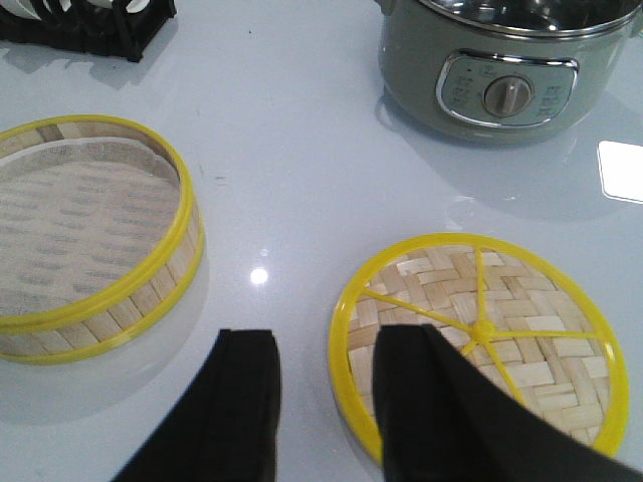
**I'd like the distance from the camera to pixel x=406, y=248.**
0.434 m.

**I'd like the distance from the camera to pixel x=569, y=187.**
0.506 m.

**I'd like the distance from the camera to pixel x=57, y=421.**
0.363 m.

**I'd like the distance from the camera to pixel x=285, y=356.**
0.393 m.

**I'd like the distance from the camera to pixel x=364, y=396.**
0.354 m.

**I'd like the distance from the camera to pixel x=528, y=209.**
0.488 m.

